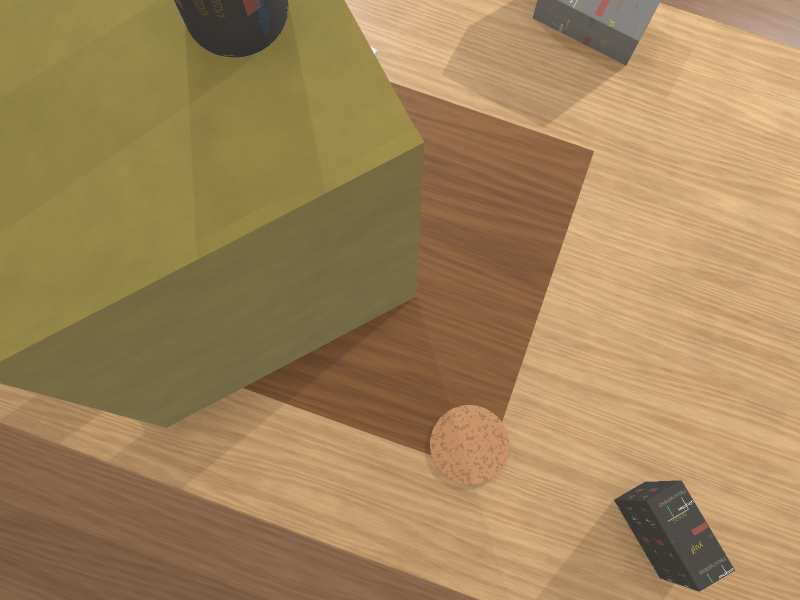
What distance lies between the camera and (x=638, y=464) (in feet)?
4.254

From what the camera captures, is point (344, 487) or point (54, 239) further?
point (344, 487)

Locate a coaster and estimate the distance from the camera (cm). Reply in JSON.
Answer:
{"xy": [469, 444], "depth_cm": 129.6}

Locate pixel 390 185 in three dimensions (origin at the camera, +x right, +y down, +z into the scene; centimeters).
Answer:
(-0.6, -7.6, 80.0)

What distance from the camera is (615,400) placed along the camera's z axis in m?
1.307

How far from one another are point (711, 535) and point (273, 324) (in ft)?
1.470

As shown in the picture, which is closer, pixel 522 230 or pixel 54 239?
pixel 54 239

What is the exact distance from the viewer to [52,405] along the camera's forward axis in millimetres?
1310

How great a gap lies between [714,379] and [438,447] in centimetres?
31.0

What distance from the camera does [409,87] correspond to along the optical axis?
4.477 feet

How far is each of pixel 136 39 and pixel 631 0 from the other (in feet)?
2.312

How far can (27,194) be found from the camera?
0.738 meters

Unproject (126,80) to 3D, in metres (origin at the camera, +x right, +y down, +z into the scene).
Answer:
(-0.170, -0.137, 0.749)

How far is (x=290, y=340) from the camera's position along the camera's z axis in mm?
1179

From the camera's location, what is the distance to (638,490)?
4.076 ft

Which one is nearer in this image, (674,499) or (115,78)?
(115,78)

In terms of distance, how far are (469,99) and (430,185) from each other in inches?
4.32

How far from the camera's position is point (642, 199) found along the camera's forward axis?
4.405 ft
